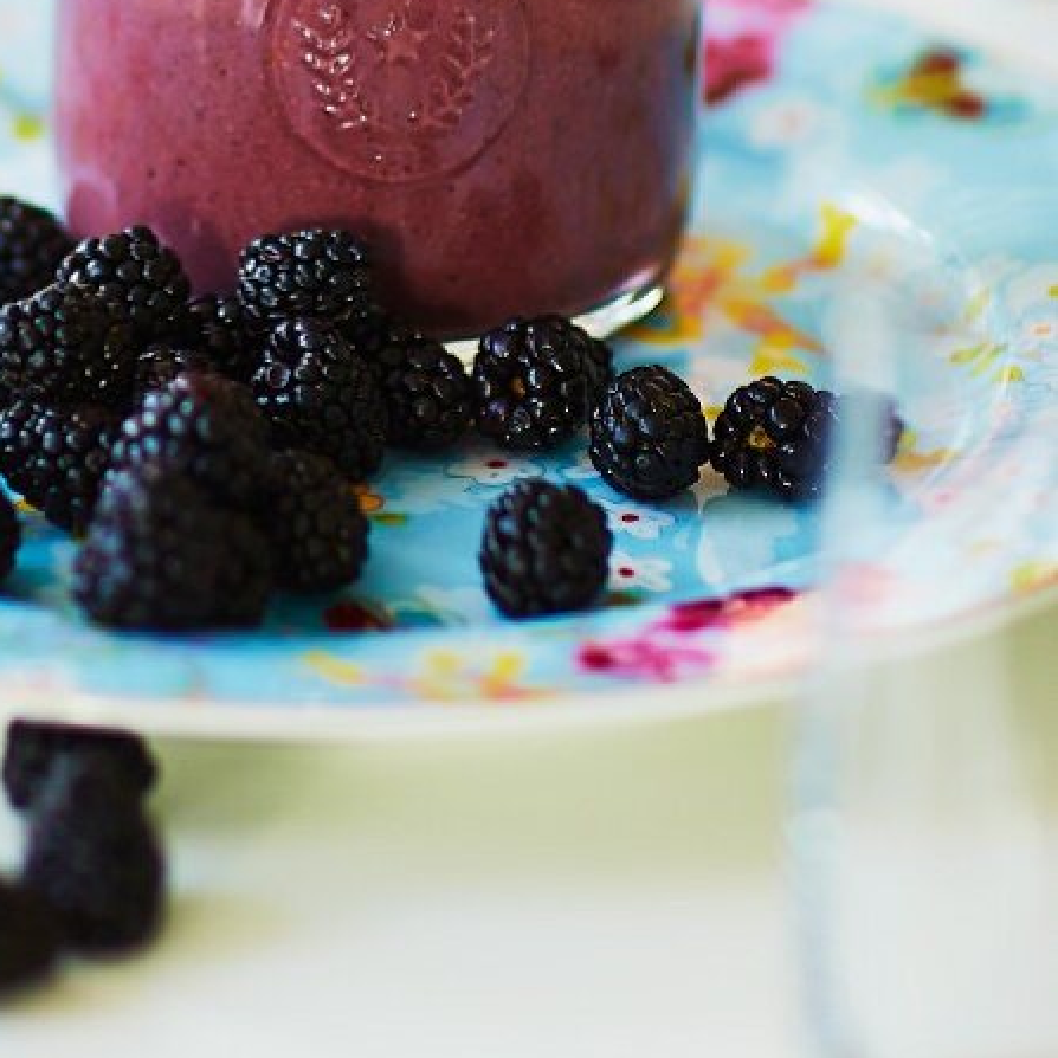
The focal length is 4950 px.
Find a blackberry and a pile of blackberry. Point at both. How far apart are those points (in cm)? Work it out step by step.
Blackberry: pixel (169, 562), depth ≈ 55.9 cm
Pile of blackberry: pixel (244, 422), depth ≈ 57.6 cm
Offset in the image plane ≈ 1.6 cm
Depth offset = 57.6 − 55.9 = 1.7 cm
Straight-line distance = √(offset in the image plane² + depth offset²) = √(1.6² + 1.7²) = 2.3 cm
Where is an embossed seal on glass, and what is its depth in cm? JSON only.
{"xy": [398, 50], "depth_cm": 62.4}
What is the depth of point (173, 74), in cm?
63.8
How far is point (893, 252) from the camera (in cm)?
67.8
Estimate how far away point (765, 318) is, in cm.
66.4
